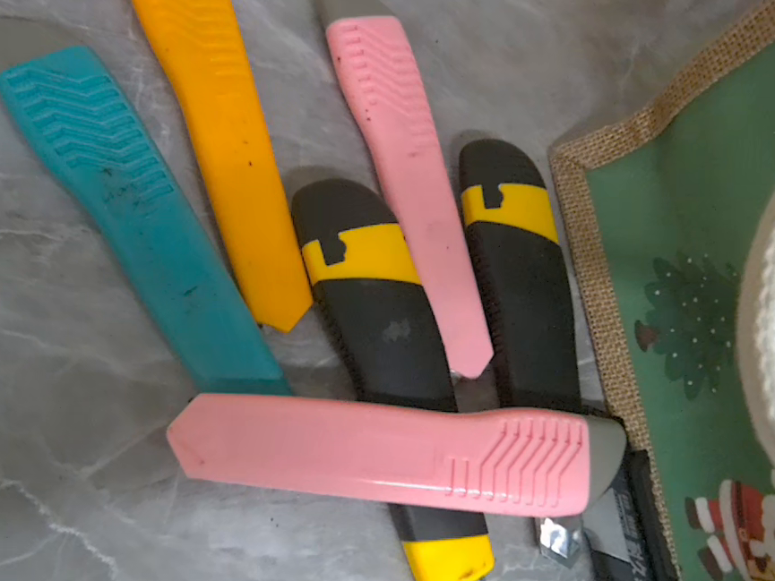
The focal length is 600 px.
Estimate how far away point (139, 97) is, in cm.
21.8
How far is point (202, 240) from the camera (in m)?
0.20
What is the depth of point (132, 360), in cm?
19.7
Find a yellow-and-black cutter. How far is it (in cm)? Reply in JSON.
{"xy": [518, 263], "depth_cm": 24.2}
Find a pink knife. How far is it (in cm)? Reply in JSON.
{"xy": [363, 32], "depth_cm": 24.3}
